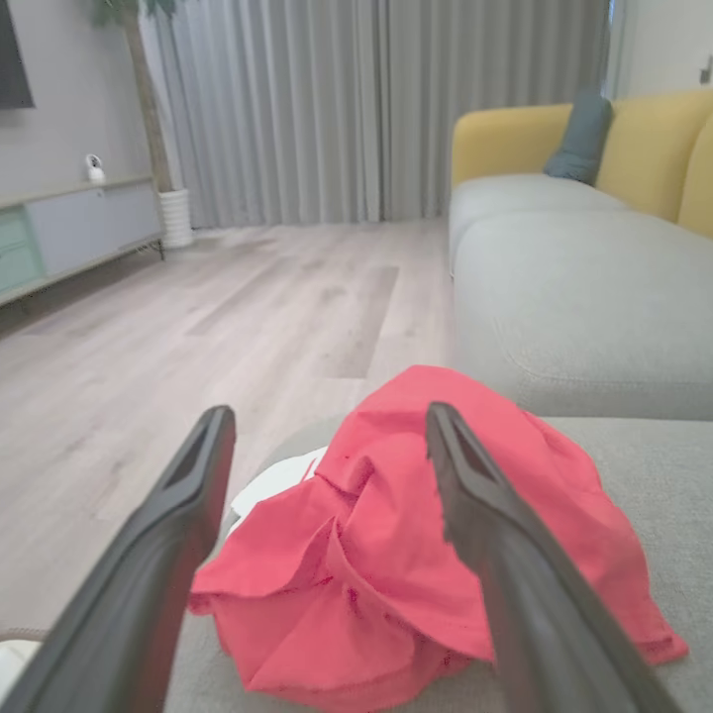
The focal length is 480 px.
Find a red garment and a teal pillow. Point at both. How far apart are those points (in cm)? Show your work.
Red garment: pixel (376, 615), depth ~ 23.3 cm
Teal pillow: pixel (574, 161), depth ~ 209.0 cm
Gap in the image plane ~ 150.7 cm
Depth gap = 209.0 - 23.3 = 185.7 cm
Total distance = sqrt(gap in the image plane**2 + depth gap**2) = sqrt(150.7**2 + 185.7**2) = 239.2 cm
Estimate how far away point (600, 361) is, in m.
0.591
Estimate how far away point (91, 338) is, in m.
1.825
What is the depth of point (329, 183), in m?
3.600
